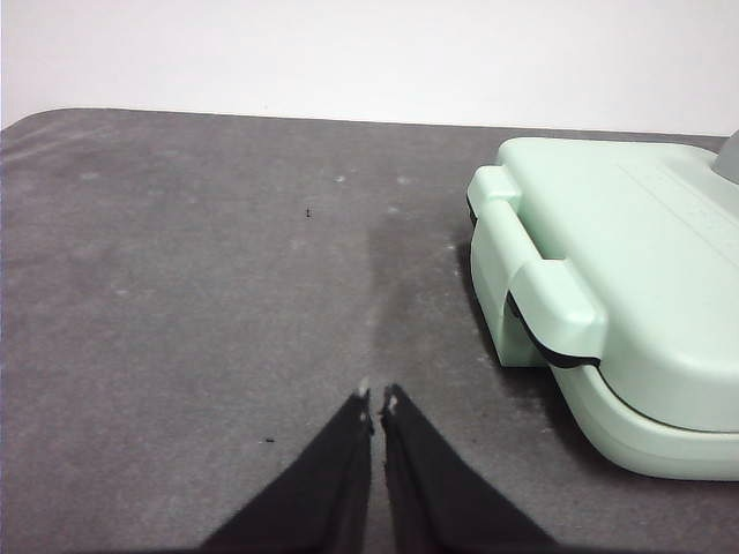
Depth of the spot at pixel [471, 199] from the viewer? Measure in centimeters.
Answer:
Approximately 37 cm.
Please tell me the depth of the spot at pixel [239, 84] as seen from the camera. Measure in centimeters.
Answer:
66 cm.
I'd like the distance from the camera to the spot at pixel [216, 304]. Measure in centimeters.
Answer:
It's 34 cm away.
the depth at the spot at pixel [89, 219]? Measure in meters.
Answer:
The spot at pixel [89, 219] sits about 0.43 m away.
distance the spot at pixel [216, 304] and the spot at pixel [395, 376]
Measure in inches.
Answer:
That's roughly 5 in.
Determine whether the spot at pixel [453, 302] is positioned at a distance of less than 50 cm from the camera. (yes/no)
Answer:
yes
